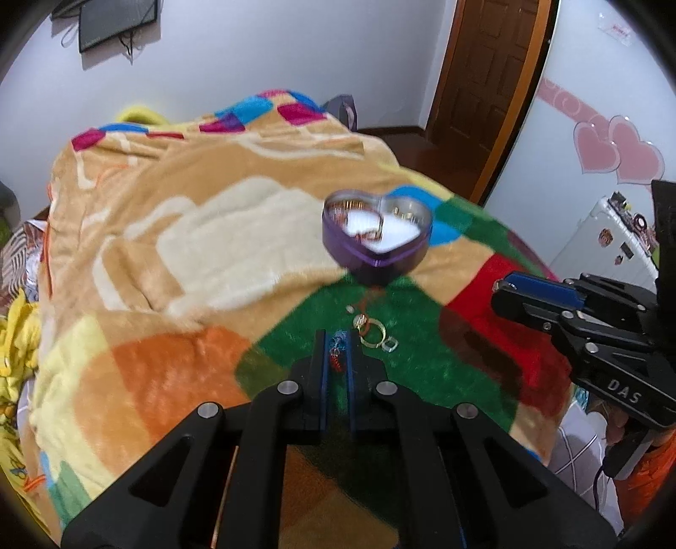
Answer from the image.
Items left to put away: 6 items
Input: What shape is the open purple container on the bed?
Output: It is heart-shaped.
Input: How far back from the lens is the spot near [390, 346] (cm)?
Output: 17.1 cm
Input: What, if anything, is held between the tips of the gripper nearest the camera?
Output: It seems to be holding a small item with blue and red parts.
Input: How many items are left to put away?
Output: 6 items
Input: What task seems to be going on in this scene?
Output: Sorting jewelry on a bed
